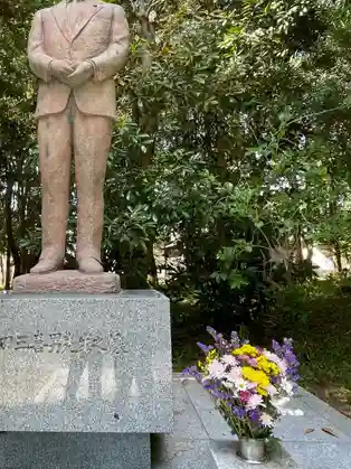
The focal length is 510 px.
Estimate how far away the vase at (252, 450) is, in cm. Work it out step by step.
Edges: (238, 450), (265, 450)
Physical size ≈ 13.4 cm
Size in the image = 265 - 238 = 27 px
Distance = focal length · physical size / size in the image = 510 · 13.4 / 27 = 253.1 cm
